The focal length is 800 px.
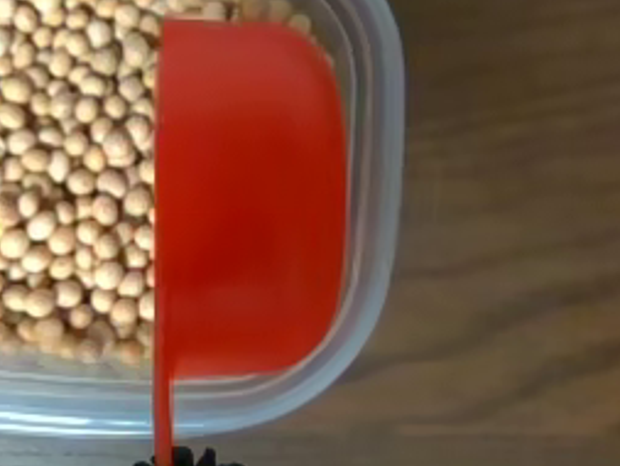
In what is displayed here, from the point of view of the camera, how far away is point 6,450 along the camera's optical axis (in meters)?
0.232

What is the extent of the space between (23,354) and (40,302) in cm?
1.4

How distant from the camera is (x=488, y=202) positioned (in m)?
0.259

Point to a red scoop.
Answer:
[243,197]

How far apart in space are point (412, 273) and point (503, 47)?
74 millimetres

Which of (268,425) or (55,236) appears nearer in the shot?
(55,236)

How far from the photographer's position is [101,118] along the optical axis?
0.620ft

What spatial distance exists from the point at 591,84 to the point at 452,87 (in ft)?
0.141

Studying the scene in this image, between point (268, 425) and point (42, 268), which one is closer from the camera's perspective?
point (42, 268)

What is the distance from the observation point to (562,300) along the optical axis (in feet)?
0.861

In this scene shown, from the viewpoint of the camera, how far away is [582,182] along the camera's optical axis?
26.4 cm

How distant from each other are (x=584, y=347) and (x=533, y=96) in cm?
7.8

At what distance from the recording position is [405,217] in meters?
0.255

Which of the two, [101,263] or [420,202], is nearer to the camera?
[101,263]

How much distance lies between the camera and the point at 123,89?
19.0 centimetres

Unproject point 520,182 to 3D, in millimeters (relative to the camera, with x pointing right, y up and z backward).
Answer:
(63, 15, -261)

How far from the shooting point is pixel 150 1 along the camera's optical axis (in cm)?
19.3

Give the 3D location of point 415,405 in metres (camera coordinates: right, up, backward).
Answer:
(0.031, -0.053, -0.255)
